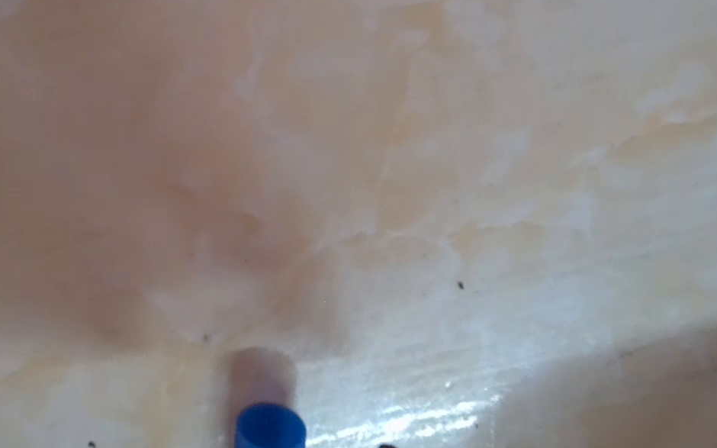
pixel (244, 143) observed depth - 10.0 centimeters
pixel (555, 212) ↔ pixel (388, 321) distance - 4.0 centimeters
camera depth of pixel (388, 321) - 11.7 centimeters
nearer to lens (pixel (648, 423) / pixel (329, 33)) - pixel (329, 33)
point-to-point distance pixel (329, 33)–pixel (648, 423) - 11.0 centimeters
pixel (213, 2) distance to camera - 9.1 centimeters
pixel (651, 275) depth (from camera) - 12.5 centimeters
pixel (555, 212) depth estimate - 11.6 centimeters
